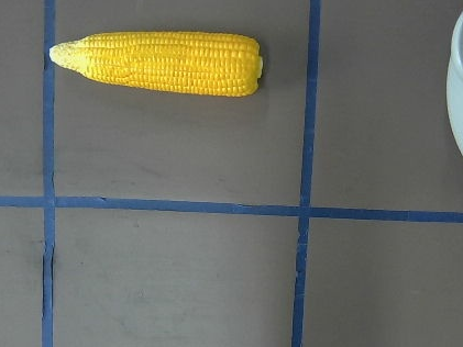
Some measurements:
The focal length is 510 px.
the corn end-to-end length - 18.3 centimeters
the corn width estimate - 4.7 centimeters
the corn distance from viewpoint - 42.0 centimeters
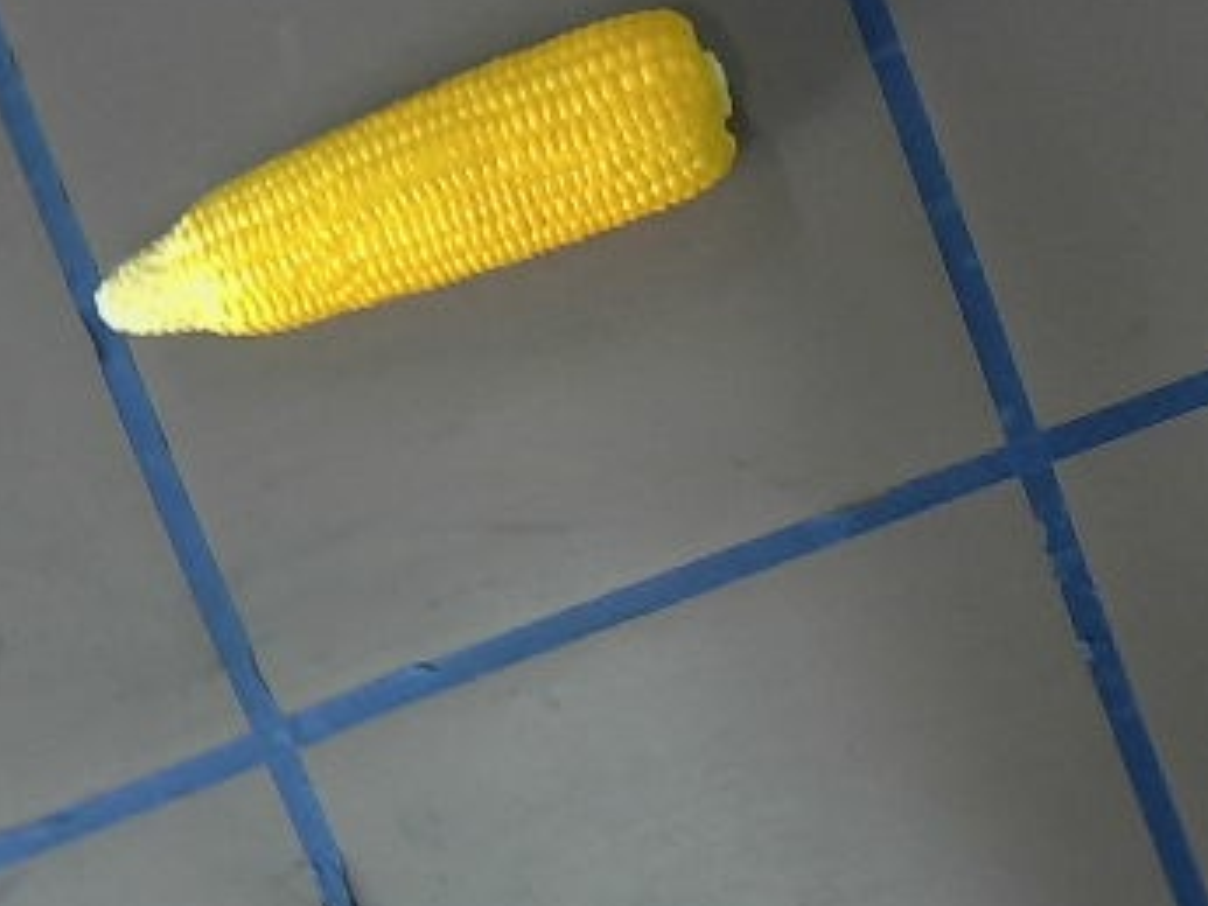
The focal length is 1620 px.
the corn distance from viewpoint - 41.8 centimeters
